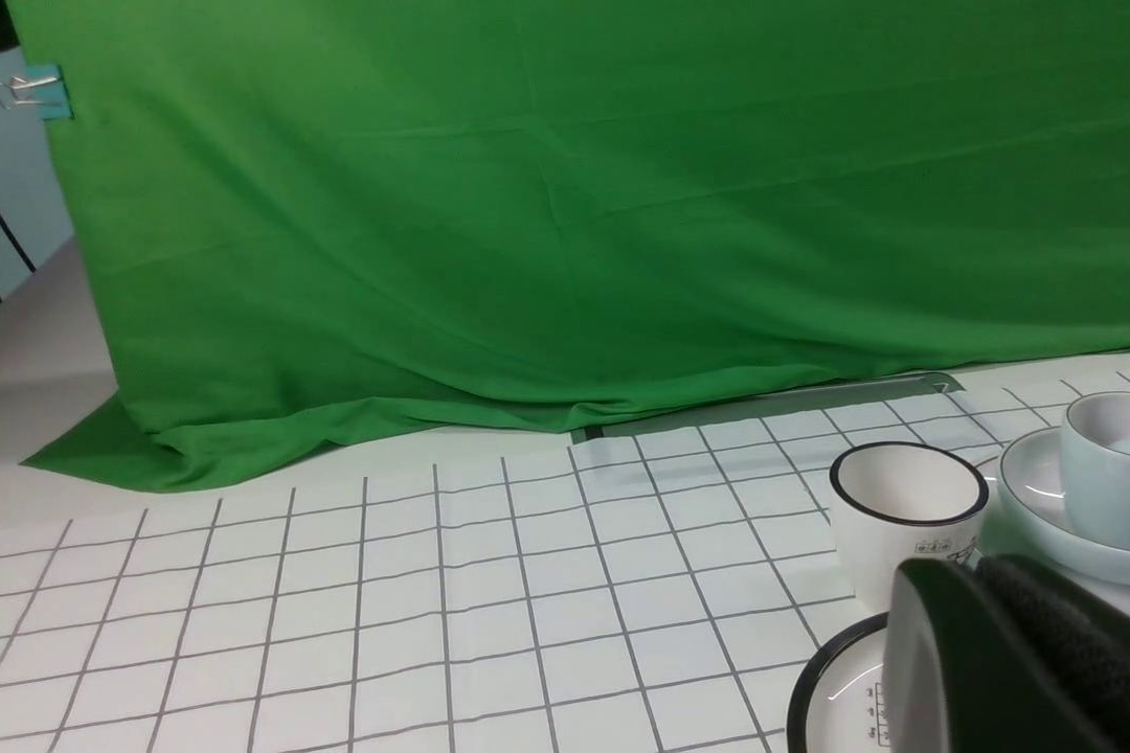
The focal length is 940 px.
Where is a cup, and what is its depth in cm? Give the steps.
Pixel: (924, 479)
Endpoints: (837, 548), (971, 465)
Size in the image = sqrt((971 - 837)^2 + (548 - 465)^2) = 158 px
True size ≈ 8.2 cm
Distance = focal length * true size / size in the image = 940 * 8.2 / 158 = 48.8 cm
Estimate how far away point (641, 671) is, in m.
0.480
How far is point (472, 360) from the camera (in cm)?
69.3
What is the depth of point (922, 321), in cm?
72.9
